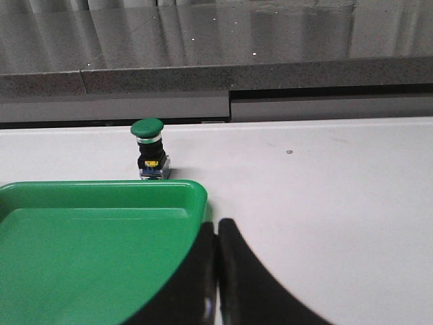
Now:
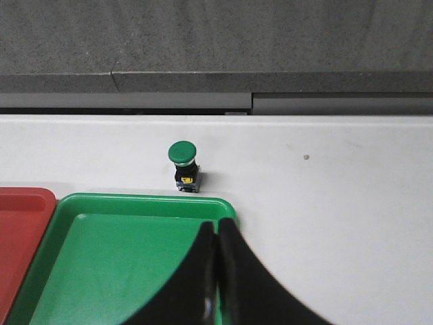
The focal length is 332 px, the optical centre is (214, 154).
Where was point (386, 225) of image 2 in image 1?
[389, 207]
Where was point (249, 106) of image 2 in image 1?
[228, 114]
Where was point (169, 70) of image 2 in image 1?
[141, 67]
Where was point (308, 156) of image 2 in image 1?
[291, 151]
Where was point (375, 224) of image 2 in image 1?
[376, 207]
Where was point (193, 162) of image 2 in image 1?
[159, 140]
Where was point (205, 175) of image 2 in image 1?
[175, 170]
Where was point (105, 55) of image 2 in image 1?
[77, 61]
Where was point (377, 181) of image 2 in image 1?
[372, 169]
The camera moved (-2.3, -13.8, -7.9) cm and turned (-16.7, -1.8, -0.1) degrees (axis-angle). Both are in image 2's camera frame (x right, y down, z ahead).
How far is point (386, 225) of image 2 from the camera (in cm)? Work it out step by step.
Same point in image 1: (389, 207)
Lens distortion: small
Without the rotation = (389, 207) rotated by (16.7, 1.8, 0.1) degrees = (402, 110)
Parallax in y = 110 - 225 = -115 px
Pixels from centre = 110 - 154 = -44 px
Depth = (focal length * move down - pixels from centre * move ahead) / parallax = (332 * (-13.8) - (-44) * (-7.9)) / (-115) = (-4581.6 - 347.6) / (-115) = -4929.2 / (-115) = 42.9 cm
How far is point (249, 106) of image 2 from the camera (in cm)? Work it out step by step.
Same point in image 1: (228, 114)
Lens distortion: small
Without the rotation = (228, 114) rotated by (16.7, 1.8, 0.1) degrees = (240, 9)
Parallax in y = 9 - 106 = -97 px
Pixels from centre = 9 - 154 = -145 px
Depth = (focal length * move down - pixels from centre * move ahead) / parallax = (332 * (-13.8) - (-145) * (-7.9)) / (-97) = (-4581.6 - 1145.5) / (-97) = -5727.1 / (-97) = 59.0 cm
